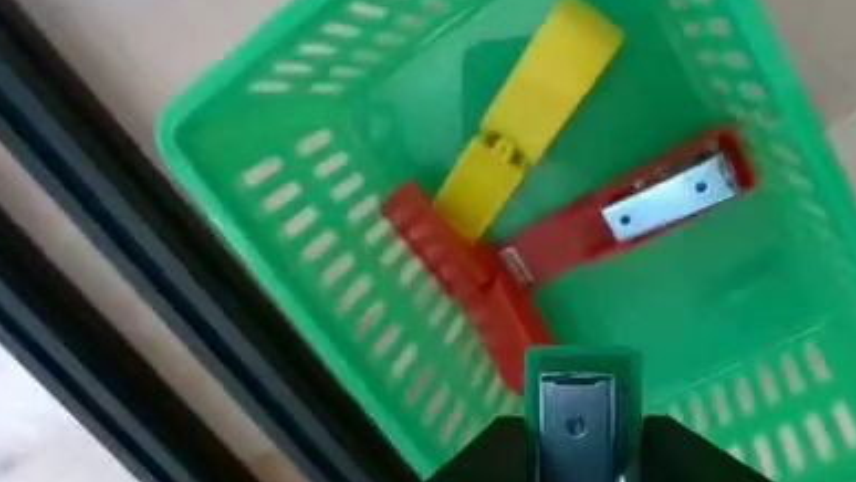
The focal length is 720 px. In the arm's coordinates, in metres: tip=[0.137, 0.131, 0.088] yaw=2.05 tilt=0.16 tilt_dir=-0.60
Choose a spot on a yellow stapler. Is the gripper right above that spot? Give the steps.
Yellow stapler: pixel (518, 107)
Spot straight below the gripper: (579, 448)
Offset right in the image ≈ -0.021 m
Offset up in the image ≈ 0.039 m
Image right, in the arm's axes = (cos(yaw), sin(yaw)) = (cos(2.05), sin(2.05)) = (-0.461, 0.887)
Image up, in the arm's axes = (-sin(yaw), cos(yaw)) = (-0.887, -0.461)
Move = offset right · image right + offset up · image up = -0.021 · (-0.461, 0.887) + 0.039 · (-0.887, -0.461) = (-0.025, -0.037) m
Goal = tip + move = (0.137, 0.131) + (-0.025, -0.037) = (0.112, 0.094) m
Length of the move = √((-0.025)² + (-0.037)²) = 0.045 m
Lined up (within 0.02 m)? 0.045 ≥ 0.02, so no
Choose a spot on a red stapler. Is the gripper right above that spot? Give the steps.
Red stapler: pixel (629, 217)
Spot straight below the gripper: (579, 448)
Offset right in the image ≈ 0.007 m
Offset up in the image ≈ 0.012 m
Image right, in the arm's axes = (cos(yaw), sin(yaw)) = (cos(2.05), sin(2.05)) = (-0.461, 0.887)
Image up, in the arm's axes = (-sin(yaw), cos(yaw)) = (-0.887, -0.461)
Move = offset right · image right + offset up · image up = 0.007 · (-0.461, 0.887) + 0.012 · (-0.887, -0.461) = (-0.014, 0.001) m
Goal = tip + move = (0.137, 0.131) + (-0.014, 0.001) = (0.123, 0.132) m
Length of the move = √((-0.014)² + 0.001²) = 0.014 m
Lined up (within 0.02 m)? 0.014 < 0.02, so yes
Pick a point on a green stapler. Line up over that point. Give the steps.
Green stapler: pixel (578, 449)
Spot straight below the gripper: (579, 448)
Offset right in the image ≈ 0.000 m
Offset up in the image ≈ 0.007 m
Image right, in the arm's axes = (cos(yaw), sin(yaw)) = (cos(2.05), sin(2.05)) = (-0.461, 0.887)
Image up, in the arm's axes = (-sin(yaw), cos(yaw)) = (-0.887, -0.461)
Move = offset right · image right + offset up · image up = 0.000 · (-0.461, 0.887) + 0.007 · (-0.887, -0.461) = (-0.006, -0.003) m
Goal = tip + move = (0.137, 0.131) + (-0.006, -0.003) = (0.131, 0.128) m
Length of the move = √((-0.006)² + (-0.003)²) = 0.007 m
Lined up before the move (within 0.02 m)? 0.007 < 0.02, so yes
